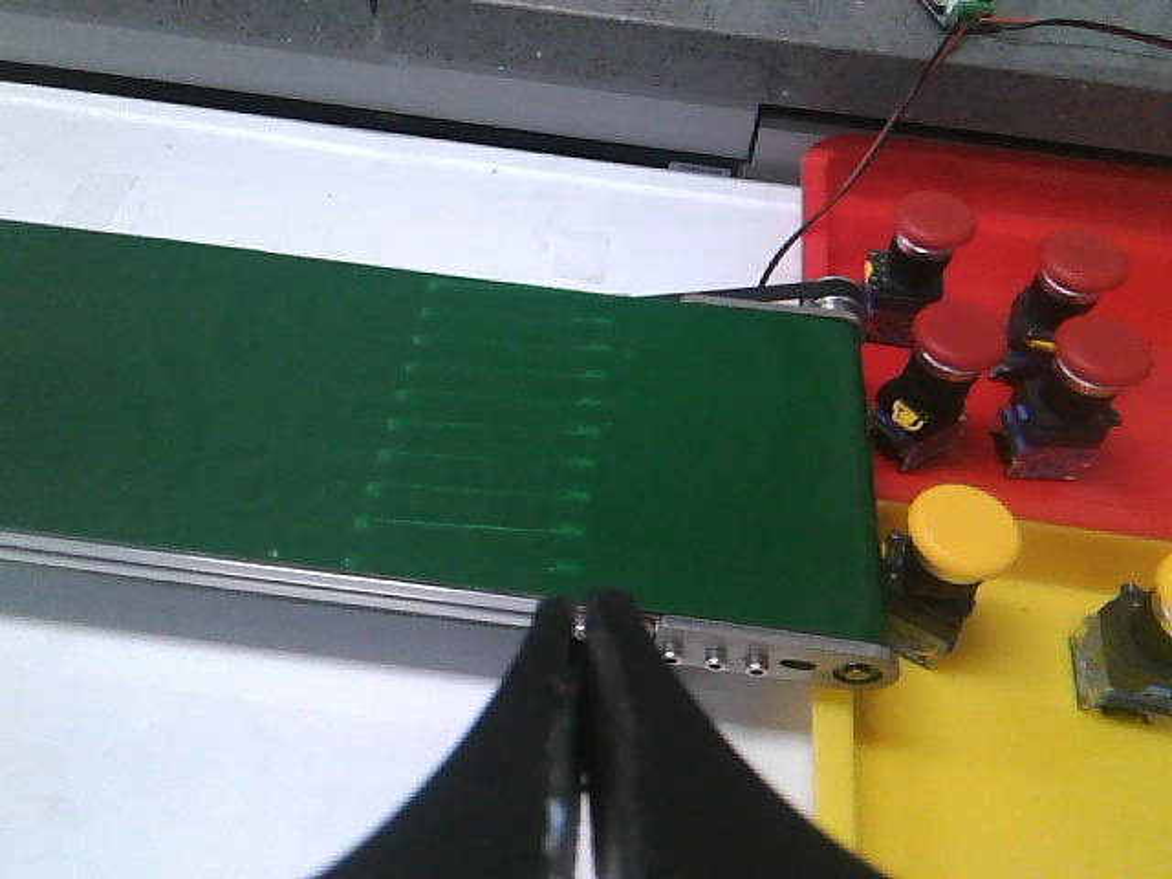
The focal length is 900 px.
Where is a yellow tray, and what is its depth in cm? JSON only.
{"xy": [965, 770], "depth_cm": 34.0}
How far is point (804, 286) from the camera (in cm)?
40.2
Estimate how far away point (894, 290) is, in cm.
44.6
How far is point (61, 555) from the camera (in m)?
0.314
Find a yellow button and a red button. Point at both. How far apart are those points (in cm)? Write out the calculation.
Yellow button: at (962, 530), depth ≈ 31.5 cm
Red button: at (934, 220), depth ≈ 41.8 cm
Difference in the image plane ≈ 13.4 cm
Depth difference = 41.8 - 31.5 = 10.3 cm
Distance = sqrt(difference in the image plane^2 + depth difference^2) = sqrt(13.4^2 + 10.3^2) = 16.9 cm
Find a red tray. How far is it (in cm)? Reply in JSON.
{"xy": [1022, 196], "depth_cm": 53.1}
